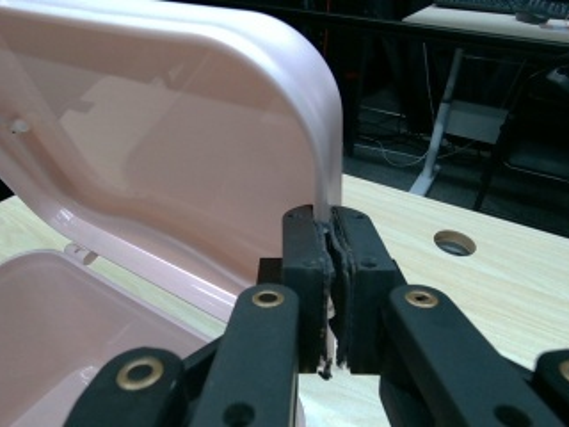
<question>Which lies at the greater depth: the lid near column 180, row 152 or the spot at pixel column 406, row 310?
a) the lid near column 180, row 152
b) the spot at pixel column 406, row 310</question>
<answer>a) the lid near column 180, row 152</answer>
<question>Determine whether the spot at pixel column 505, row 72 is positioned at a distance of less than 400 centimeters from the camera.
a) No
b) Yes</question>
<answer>b) Yes</answer>
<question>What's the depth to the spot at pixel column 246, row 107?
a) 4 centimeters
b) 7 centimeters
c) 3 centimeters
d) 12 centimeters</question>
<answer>d) 12 centimeters</answer>
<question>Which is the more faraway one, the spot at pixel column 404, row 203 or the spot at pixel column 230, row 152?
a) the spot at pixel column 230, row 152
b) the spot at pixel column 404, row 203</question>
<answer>b) the spot at pixel column 404, row 203</answer>
